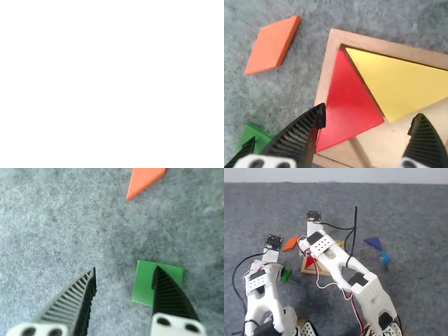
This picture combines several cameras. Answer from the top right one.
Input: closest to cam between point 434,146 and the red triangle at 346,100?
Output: Point 434,146
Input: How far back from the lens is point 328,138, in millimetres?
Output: 146 mm
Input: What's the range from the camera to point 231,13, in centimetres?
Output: 15.3 cm
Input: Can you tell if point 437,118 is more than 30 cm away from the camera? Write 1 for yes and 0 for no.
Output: 0
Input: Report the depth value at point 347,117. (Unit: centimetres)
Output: 13.8 cm
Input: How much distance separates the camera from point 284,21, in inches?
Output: 5.7 in
